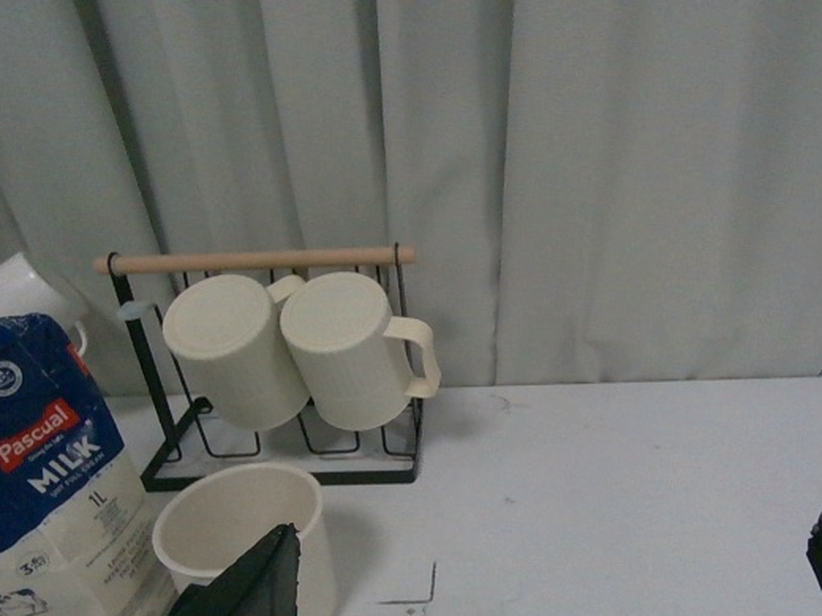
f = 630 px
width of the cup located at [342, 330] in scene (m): 0.088
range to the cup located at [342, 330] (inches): 16.6
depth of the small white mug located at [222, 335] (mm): 421
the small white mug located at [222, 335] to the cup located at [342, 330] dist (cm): 8.1
